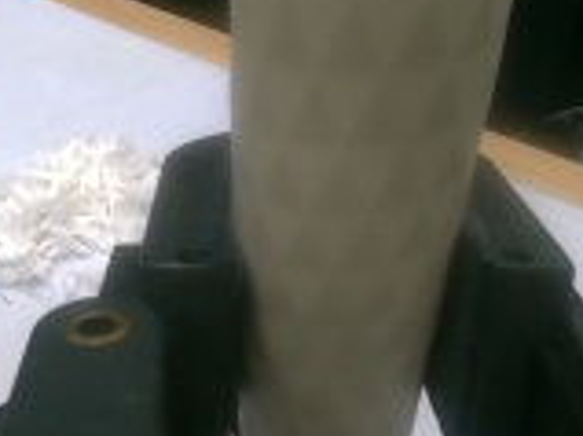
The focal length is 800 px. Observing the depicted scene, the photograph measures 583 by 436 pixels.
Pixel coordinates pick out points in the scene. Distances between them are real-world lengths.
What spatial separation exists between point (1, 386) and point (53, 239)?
10.0cm

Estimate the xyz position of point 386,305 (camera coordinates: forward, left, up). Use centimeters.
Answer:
(7.9, -0.9, -0.9)

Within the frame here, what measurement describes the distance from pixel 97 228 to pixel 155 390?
1.206 ft

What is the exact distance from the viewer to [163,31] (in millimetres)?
705

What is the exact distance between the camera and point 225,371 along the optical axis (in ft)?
0.263

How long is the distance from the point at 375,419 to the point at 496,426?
0.013 metres

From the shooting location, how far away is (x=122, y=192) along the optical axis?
0.451 meters

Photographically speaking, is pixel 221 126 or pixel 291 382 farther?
pixel 221 126

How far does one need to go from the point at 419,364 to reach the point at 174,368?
28mm

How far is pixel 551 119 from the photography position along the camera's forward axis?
185.1 centimetres

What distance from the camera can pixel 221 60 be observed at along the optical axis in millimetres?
666

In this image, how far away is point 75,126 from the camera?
1.678ft

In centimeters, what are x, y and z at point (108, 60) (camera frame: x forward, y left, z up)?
(60.5, 14.2, 12.2)

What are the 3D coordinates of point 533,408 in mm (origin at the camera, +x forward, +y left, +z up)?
(81, -24, -19)

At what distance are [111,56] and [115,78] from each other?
0.040 meters

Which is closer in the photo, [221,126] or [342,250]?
[342,250]

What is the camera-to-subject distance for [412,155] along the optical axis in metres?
0.069

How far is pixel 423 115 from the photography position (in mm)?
67

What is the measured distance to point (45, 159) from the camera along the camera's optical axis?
0.454m
